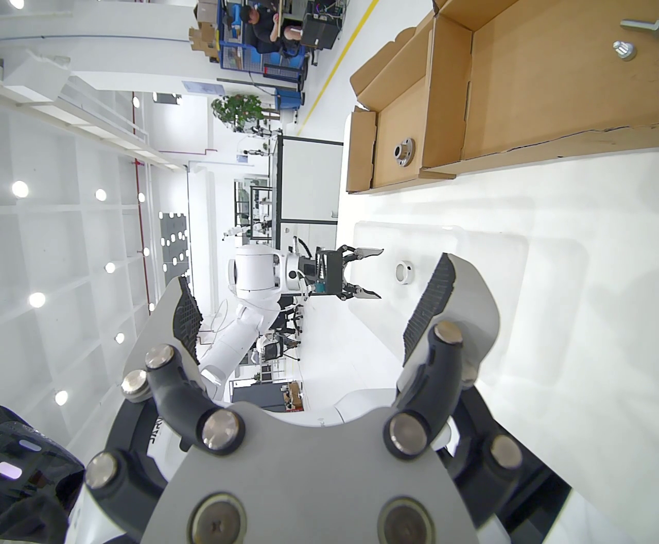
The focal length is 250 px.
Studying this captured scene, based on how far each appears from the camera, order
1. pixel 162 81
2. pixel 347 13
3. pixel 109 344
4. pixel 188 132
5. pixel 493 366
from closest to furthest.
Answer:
pixel 493 366, pixel 347 13, pixel 162 81, pixel 109 344, pixel 188 132

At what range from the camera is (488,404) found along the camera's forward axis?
0.320m

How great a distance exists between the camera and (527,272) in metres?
0.270

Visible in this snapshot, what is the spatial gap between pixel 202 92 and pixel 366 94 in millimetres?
4913

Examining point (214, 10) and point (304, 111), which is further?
point (304, 111)

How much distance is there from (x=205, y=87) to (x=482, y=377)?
17.115 feet

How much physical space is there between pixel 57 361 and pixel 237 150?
5119 mm

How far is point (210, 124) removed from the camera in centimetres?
553.7

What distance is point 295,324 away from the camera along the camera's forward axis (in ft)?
13.800

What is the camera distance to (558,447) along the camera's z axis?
22.8 cm

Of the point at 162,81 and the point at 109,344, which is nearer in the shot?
the point at 162,81

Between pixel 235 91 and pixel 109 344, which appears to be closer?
pixel 235 91

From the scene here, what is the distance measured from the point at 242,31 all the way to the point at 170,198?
391.2 centimetres

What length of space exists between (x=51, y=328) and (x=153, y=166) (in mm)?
3992

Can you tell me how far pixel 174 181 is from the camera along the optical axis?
5749 millimetres

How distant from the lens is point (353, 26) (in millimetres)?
2504

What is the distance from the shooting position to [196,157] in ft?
18.644

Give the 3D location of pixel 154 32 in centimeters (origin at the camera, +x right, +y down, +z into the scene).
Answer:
(-232.6, -337.7, 332.3)

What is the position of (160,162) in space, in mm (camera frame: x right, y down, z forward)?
(-3450, -2282, 5435)

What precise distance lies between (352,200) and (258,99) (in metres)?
4.772

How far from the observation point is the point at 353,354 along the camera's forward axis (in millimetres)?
2668

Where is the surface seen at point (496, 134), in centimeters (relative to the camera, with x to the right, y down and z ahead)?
(23.7, -17.0, 30.3)

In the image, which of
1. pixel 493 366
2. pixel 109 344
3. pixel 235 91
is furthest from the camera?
pixel 109 344
